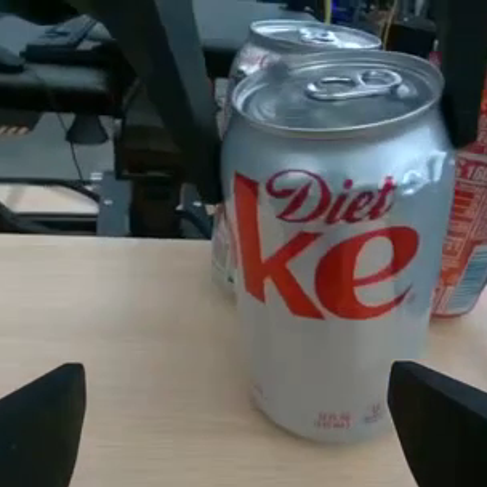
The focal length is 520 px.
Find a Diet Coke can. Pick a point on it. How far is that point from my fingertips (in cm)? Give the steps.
Where the fingertips would meet: pixel (244, 378), depth ≈ 10.9 cm
Diet Coke can: pixel (335, 241), depth ≈ 13.0 cm
Ahead = object depth - fingertip depth = 13.0 - 10.9 = 2.1 cm
Right of the fingertips ≈ 2.5 cm
Down from the fingertips ≈ -3.1 cm
Straight-line distance = √(ahead² + right² + down²) = √(2.1² + 2.5² + (-3.1)²) = 4.5 cm
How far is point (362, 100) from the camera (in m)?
0.127
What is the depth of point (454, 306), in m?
0.252
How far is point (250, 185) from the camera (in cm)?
13.2
